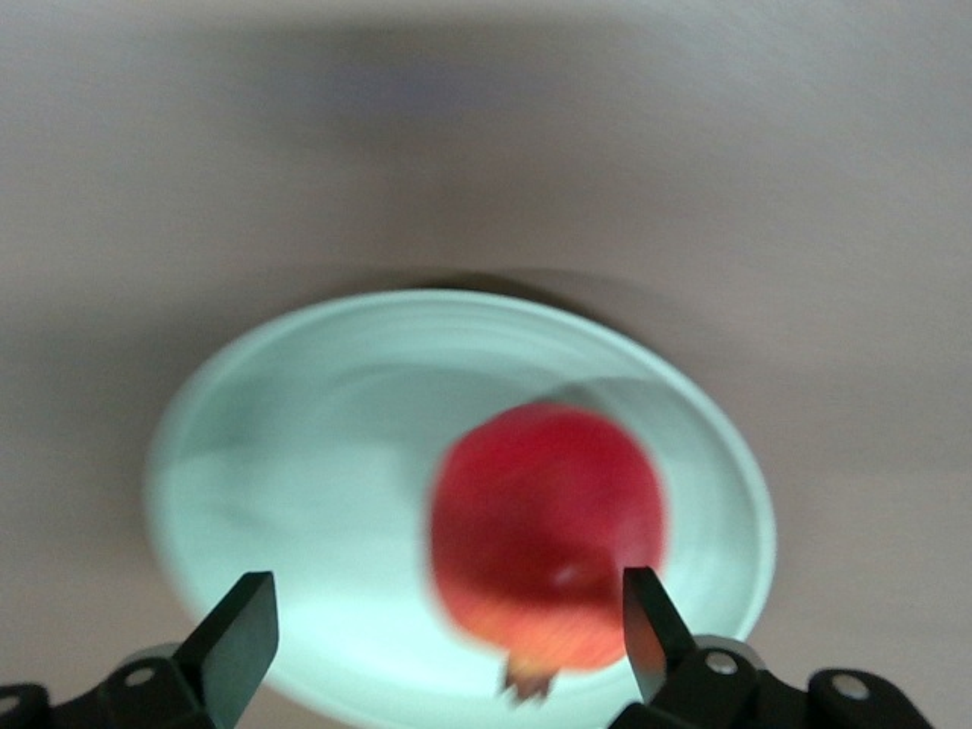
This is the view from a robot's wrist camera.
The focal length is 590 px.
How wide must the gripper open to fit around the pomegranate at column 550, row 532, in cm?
6.5cm
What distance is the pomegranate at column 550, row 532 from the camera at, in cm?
15.1cm
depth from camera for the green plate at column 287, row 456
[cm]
22.8cm
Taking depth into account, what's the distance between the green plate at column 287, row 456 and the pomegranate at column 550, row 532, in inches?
4.8in
